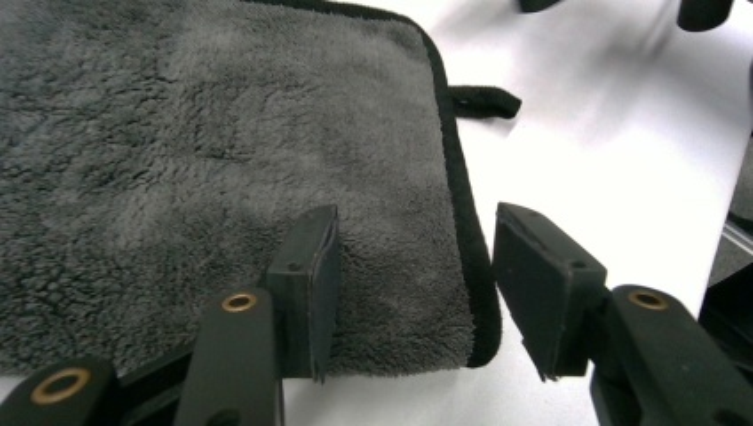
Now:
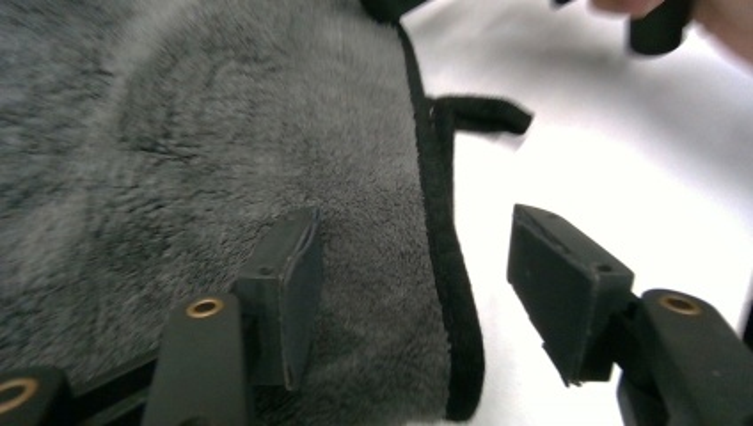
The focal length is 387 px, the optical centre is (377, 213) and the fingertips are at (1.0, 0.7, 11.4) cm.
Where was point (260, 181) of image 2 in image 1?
[305, 173]
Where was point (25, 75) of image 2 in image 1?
[100, 80]
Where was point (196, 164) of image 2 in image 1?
[251, 163]
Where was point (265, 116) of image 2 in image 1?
[307, 123]
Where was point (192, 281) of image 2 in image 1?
[248, 250]
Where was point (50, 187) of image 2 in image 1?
[132, 173]
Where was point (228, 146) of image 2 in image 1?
[276, 150]
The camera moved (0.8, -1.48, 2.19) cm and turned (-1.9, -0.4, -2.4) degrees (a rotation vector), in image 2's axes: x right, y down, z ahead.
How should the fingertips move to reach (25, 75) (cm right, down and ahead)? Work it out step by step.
Match in image 1: (100, 80)
Lens distortion: small
Without the rotation = (100, 80) rotated by (1.9, 0.4, 2.4) degrees = (107, 55)
Disparity in x = 107 - 25 = 82 px
Pixels from centre = 107 - 377 = -270 px
Depth = (focal length * move right - pixels from centre * move ahead) / disparity = (387 * 0.8 - (-270) * 2.19) / 82 = (309.6 - (-591.3)) / 82 = 900.9 / 82 = 11.0 cm
Right of the camera = (x - centre x) * depth / focal length = (25 - 377) * 11.0 / 387 = -10.0 cm
Down from the camera = (y - centre y) * depth / focal length = (75 - 213) * 11.0 / 387 = -3.9 cm
From the fingertips = (right, down, depth) - fingertips = (-10.0, -3.9, 11.0) - (1.0, 0.7, 11.4) = (-11.0, -4.6, -0.4) cm
Between the fingers? no
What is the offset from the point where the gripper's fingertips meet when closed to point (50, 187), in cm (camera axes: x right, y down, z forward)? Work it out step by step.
Match in image 1: (132, 173)
Lens distortion: small
Without the rotation = (132, 173) rotated by (1.9, 0.4, 2.4) degrees = (137, 150)
Disparity in x = 137 - 50 = 87 px
Pixels from centre = 137 - 377 = -240 px
Depth = (focal length * move right - pixels from centre * move ahead) / disparity = (387 * 0.8 - (-240) * 2.19) / 87 = (309.6 - (-525.6)) / 87 = 835.2 / 87 = 9.6 cm
Right of the camera = (x - centre x) * depth / focal length = (50 - 377) * 9.6 / 387 = -8.1 cm
Down from the camera = (y - centre y) * depth / focal length = (187 - 213) * 9.6 / 387 = -0.6 cm
From the fingertips = (right, down, depth) - fingertips = (-8.1, -0.6, 9.6) - (1.0, 0.7, 11.4) = (-9.1, -1.3, -1.8) cm
Between the fingers? no
